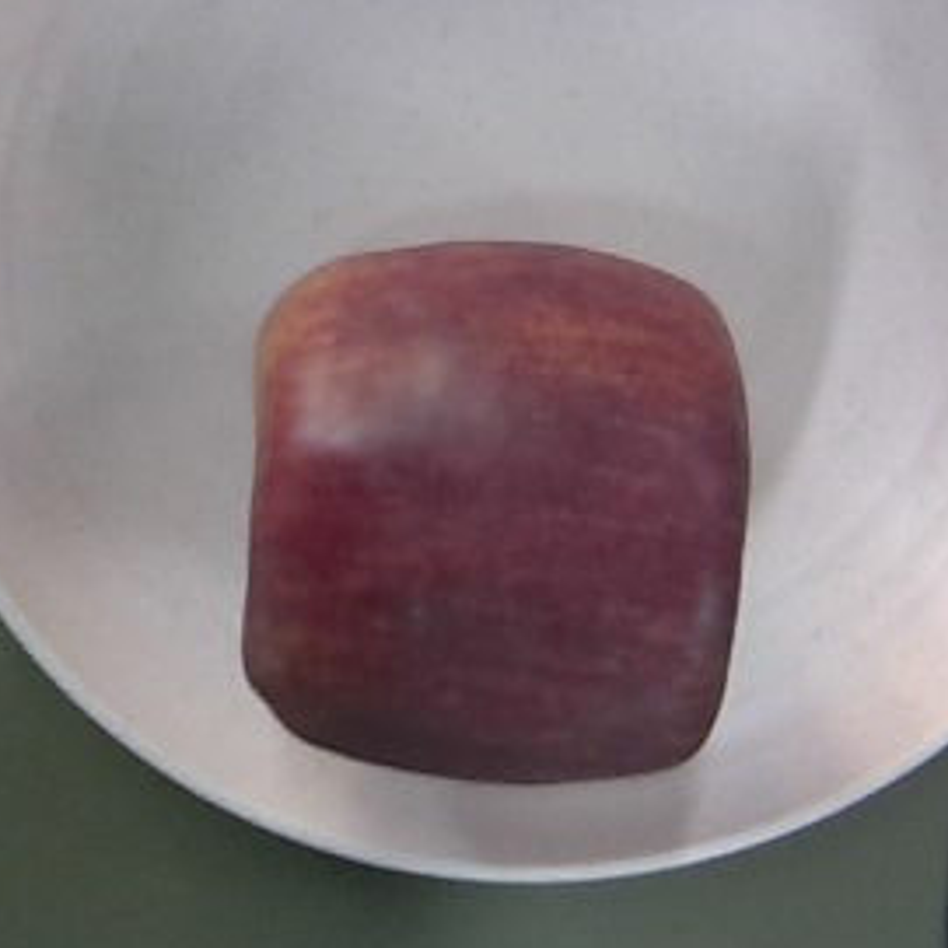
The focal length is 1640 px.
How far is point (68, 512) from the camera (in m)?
0.264
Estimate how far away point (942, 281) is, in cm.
26.0
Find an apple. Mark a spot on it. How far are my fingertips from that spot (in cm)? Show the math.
Where the fingertips would meet: at (454, 822), depth ≈ 15.9 cm
Apple: at (498, 428), depth ≈ 19.7 cm
Forward = object depth - fingertip depth = 19.7 - 15.9 = 3.8 cm
Right of the fingertips ≈ 0.8 cm
Down from the fingertips ≈ -3.8 cm
Distance = sqrt(forward^2 + right^2 + down^2) = sqrt(3.8^2 + 0.8^2 + (-3.8)^2) = 5.4 cm
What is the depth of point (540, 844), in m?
0.269
